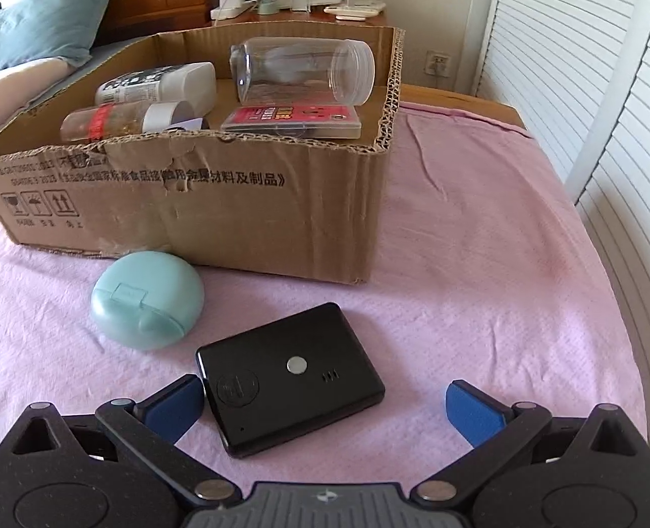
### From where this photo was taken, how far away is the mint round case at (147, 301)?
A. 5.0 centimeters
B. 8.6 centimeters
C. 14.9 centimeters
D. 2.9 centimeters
C.

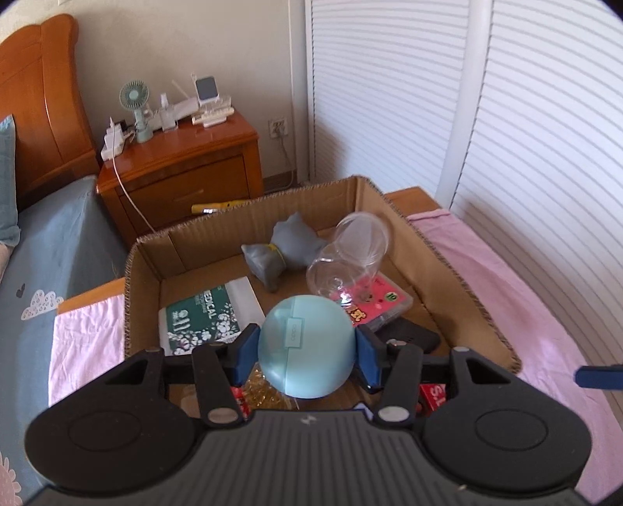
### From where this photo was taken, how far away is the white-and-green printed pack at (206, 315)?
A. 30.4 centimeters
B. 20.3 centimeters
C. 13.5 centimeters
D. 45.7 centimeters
B.

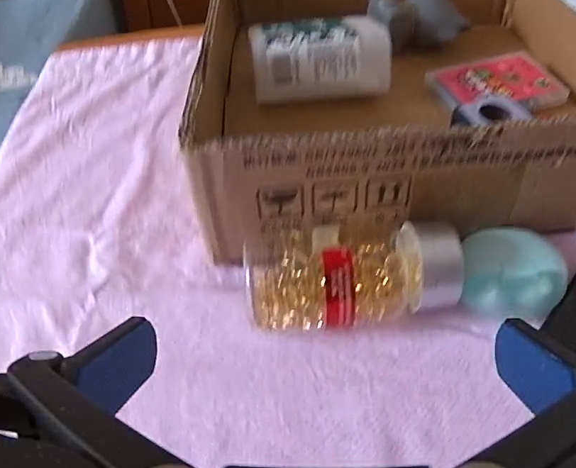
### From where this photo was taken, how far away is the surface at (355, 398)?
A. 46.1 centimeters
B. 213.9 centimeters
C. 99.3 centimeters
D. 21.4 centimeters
D.

